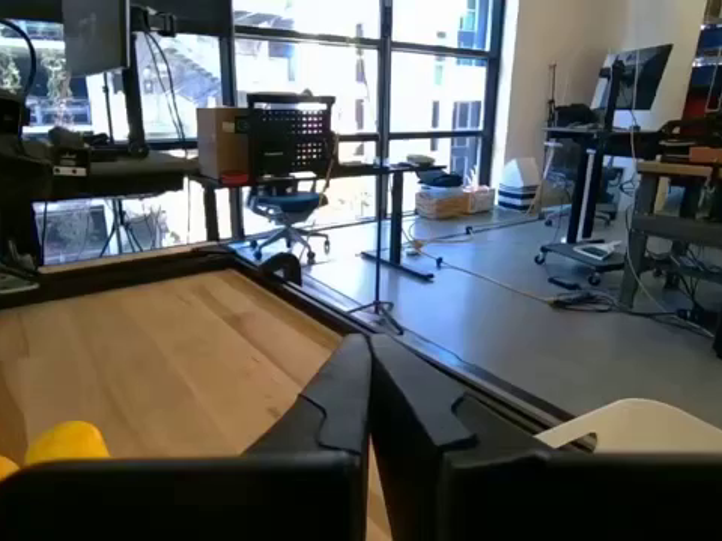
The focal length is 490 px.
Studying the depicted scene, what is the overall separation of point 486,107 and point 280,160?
10.203ft

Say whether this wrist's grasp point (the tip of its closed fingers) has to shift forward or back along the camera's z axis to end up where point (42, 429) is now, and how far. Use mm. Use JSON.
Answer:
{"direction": "forward", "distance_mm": 269}

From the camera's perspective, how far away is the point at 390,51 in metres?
4.184

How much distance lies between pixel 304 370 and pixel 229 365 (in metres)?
0.078

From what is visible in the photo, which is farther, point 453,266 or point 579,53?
point 579,53

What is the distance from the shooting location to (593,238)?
4.058 m

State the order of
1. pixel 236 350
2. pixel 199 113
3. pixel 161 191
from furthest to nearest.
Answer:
pixel 199 113
pixel 161 191
pixel 236 350

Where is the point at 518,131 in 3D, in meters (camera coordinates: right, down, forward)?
(1.506, -1.344, 4.826)

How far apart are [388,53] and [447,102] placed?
85.9 centimetres

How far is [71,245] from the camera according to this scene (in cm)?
289.3

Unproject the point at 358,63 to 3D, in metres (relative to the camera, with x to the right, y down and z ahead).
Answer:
(-0.026, -1.723, 4.075)

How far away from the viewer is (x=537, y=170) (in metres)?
4.975

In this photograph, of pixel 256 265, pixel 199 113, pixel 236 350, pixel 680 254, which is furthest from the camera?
pixel 680 254

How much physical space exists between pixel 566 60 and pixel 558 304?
300.0 cm

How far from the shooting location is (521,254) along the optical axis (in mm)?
3981

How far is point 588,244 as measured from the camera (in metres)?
3.684

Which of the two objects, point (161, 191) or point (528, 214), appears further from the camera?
point (528, 214)

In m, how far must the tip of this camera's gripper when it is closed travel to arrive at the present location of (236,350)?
0.440

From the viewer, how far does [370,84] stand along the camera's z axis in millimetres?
4178

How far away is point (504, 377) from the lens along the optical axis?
222.2 centimetres

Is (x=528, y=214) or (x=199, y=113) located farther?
(x=528, y=214)

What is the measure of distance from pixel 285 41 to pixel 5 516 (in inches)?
162.81

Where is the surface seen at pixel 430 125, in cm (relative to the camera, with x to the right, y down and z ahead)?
(65.1, -137.1, 467.3)

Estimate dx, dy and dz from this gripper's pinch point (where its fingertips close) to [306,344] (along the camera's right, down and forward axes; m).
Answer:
(-0.065, 0.064, 0.433)

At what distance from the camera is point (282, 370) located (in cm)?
48.6

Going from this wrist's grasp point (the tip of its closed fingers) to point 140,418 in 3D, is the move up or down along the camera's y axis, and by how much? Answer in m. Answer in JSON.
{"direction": "down", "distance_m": 0.106}

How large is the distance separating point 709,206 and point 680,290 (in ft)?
2.585
